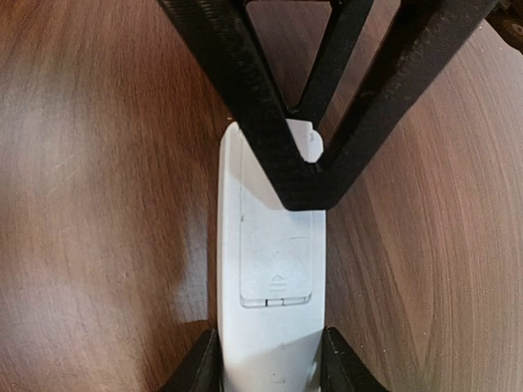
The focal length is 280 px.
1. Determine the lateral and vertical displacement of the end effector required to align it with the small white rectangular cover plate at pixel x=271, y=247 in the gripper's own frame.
Right: 0.0 inches, up: 1.5 inches
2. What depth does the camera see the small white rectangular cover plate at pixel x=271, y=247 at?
Approximately 3.3 inches
